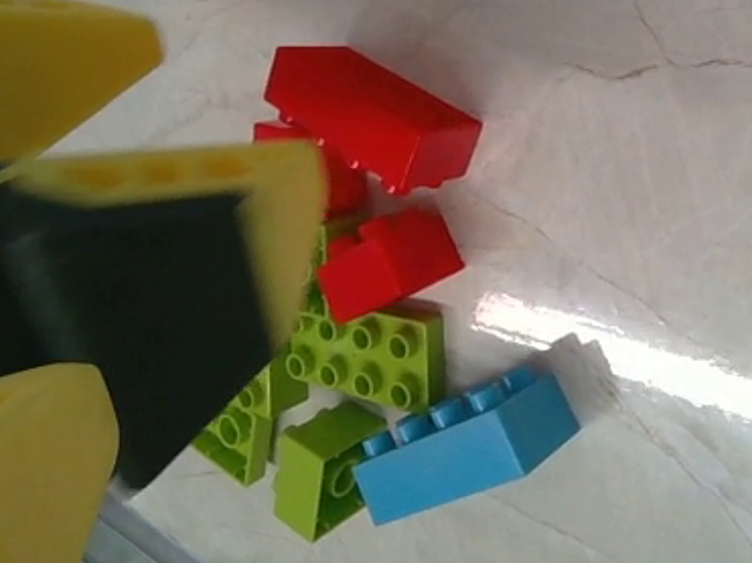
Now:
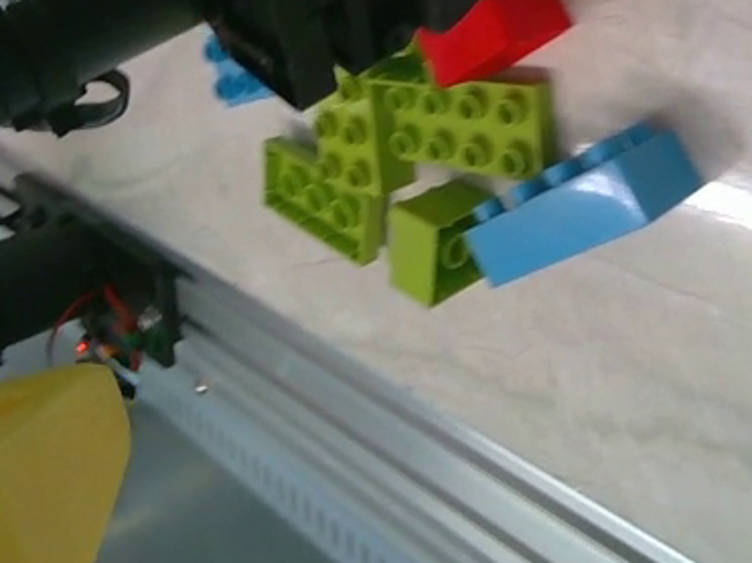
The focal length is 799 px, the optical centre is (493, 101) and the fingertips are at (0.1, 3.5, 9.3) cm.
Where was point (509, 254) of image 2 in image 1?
[395, 493]
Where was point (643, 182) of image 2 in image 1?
[524, 429]
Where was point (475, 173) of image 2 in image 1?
[366, 399]
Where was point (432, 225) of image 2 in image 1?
[320, 457]
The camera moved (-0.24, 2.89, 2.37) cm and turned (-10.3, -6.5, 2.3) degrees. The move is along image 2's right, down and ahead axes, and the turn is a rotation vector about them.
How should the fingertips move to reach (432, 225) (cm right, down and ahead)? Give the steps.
In image 1: (320, 457)
Lens distortion: small
Corrected for the turn = (320, 457) rotated by (10.3, 6.5, -2.3) degrees = (431, 296)
Shift in y = 296 - 225 = 71 px
Pixels from centre = 296 - 101 = 195 px
Depth = (focal length * move down - pixels from centre * move ahead) / shift = (799 * 2.89 - 195 * 2.37) / 71 = (2309.11 - 462.15) / 71 = 1846.96 / 71 = 26.0 cm
Right of the camera = (x - centre x) * depth / focal length = (432 - 493) * 26.0 / 799 = -2.0 cm
Down from the camera = (y - centre y) * depth / focal length = (225 - 101) * 26.0 / 799 = 4.0 cm
From the fingertips = (right, down, depth) - fingertips = (-2.0, 4.0, 26.0) - (0.1, 3.5, 9.3) = (-2.1, 0.5, 16.7) cm
Between the fingers? no
